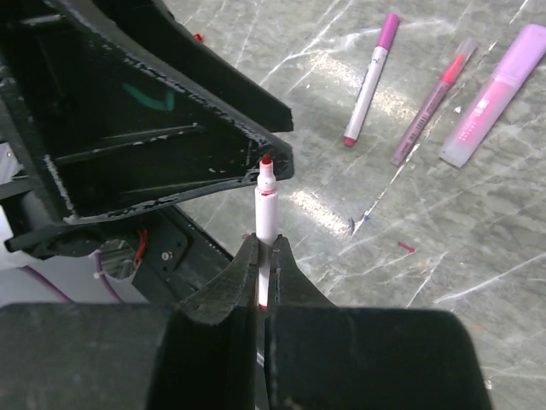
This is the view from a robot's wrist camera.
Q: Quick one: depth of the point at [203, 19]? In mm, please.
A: 392 mm
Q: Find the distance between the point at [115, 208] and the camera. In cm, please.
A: 12.0 cm
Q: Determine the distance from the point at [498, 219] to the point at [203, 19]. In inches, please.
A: 14.8 in
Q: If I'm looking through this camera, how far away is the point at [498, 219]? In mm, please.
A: 284 mm
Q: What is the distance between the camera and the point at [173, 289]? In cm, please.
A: 42.6 cm
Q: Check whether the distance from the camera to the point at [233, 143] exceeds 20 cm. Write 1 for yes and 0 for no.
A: 0
